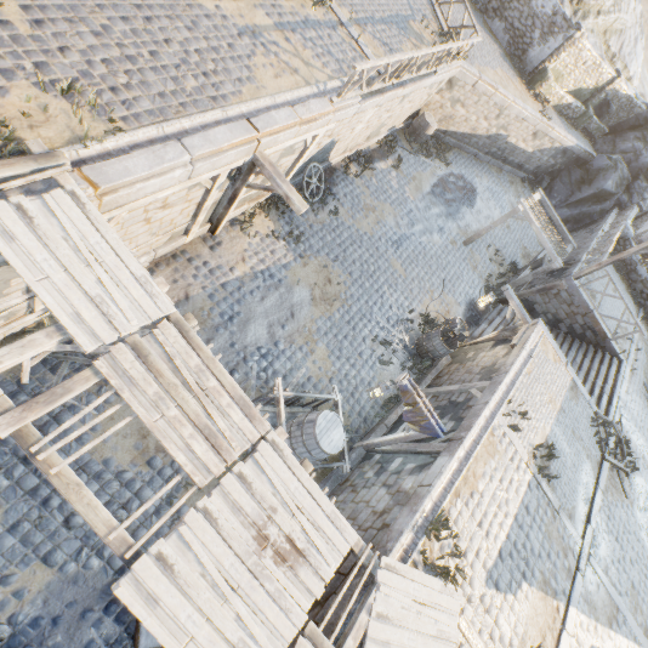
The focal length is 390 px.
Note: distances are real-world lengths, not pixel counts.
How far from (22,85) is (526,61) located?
25208 millimetres

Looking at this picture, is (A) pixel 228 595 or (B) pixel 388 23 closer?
(A) pixel 228 595

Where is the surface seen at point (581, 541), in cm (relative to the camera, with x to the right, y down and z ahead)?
(635, 536, 898)

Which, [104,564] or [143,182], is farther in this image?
[104,564]

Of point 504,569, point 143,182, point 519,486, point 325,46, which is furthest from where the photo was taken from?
point 325,46

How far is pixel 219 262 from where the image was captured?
407 inches

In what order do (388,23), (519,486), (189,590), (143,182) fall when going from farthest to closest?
1. (388,23)
2. (519,486)
3. (143,182)
4. (189,590)

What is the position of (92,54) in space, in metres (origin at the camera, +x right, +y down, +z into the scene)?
(-3.69, -4.33, 6.66)

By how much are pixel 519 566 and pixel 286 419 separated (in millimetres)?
5724

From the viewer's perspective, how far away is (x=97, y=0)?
713 centimetres

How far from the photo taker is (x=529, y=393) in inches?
402

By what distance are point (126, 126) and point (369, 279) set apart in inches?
333

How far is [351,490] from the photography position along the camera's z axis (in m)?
8.74

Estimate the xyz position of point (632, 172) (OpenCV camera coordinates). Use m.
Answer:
(20.16, -9.81, 24.37)

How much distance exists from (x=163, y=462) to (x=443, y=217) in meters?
15.2

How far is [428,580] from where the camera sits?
6082mm

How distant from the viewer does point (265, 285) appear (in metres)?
10.9

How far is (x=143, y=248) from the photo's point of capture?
8.70 m

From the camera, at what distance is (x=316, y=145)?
11.3 m

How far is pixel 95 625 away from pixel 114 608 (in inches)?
12.3

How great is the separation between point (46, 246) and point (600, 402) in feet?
51.3

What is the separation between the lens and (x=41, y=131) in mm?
5711

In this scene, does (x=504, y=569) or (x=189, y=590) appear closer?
(x=189, y=590)
